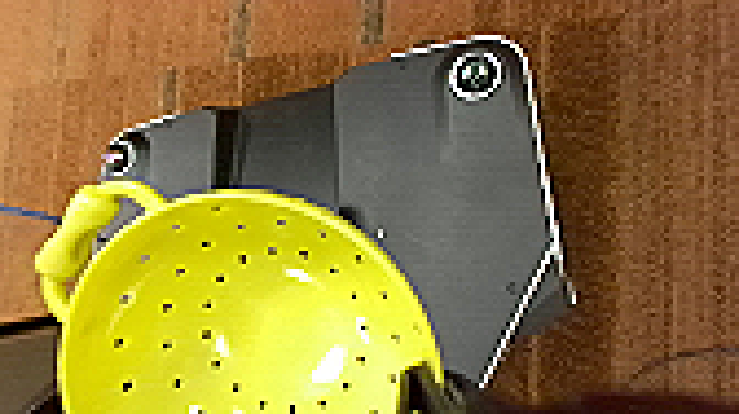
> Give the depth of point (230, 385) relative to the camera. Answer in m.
0.141 metres
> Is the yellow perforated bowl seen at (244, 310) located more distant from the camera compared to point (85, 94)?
Nope
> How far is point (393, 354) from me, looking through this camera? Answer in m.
0.141 metres
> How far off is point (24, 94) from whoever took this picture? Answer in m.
1.169 metres
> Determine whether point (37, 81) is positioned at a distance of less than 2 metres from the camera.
Yep
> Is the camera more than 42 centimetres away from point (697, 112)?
Yep
